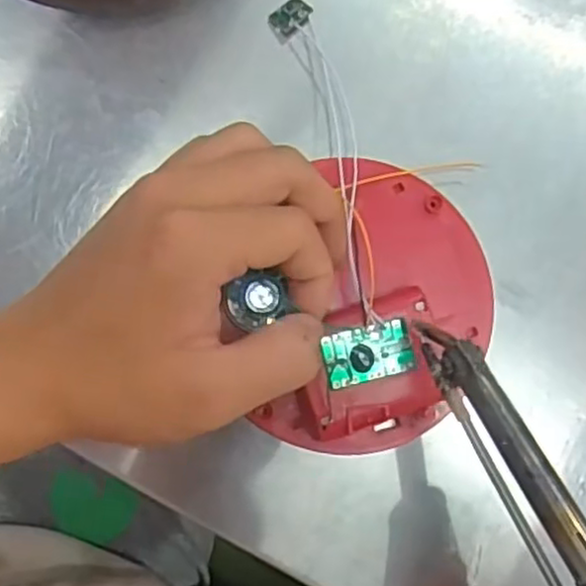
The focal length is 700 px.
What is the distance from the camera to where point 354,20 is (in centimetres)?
31.8

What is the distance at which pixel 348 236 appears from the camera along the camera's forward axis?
282 millimetres

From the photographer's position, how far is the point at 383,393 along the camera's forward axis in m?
0.279

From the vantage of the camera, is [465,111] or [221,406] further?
[465,111]

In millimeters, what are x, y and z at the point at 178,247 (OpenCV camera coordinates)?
(-35, -14, 218)

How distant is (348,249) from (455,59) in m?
0.111

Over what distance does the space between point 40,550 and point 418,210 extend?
0.277m

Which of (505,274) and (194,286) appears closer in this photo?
(194,286)

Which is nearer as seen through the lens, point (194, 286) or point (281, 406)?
point (194, 286)

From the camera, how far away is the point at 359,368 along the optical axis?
0.277 meters

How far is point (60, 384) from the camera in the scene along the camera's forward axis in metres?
0.227

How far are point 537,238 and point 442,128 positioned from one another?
0.065 meters

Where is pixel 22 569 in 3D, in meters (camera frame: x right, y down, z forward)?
(-0.150, 0.153, 0.388)

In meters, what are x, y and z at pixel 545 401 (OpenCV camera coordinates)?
(0.110, 0.047, 0.306)

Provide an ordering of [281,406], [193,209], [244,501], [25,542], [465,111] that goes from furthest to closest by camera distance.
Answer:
[244,501]
[25,542]
[465,111]
[281,406]
[193,209]

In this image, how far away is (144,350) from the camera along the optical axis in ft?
0.724

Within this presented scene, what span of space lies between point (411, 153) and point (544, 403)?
12.4 centimetres

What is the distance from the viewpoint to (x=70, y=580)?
37.1 centimetres

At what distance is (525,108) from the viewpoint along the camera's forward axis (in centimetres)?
32.0

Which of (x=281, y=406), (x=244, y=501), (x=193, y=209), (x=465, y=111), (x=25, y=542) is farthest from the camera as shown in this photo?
(x=244, y=501)

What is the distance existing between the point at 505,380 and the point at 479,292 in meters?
0.040

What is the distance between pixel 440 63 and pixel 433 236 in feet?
0.266

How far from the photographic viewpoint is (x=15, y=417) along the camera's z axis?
0.230 meters
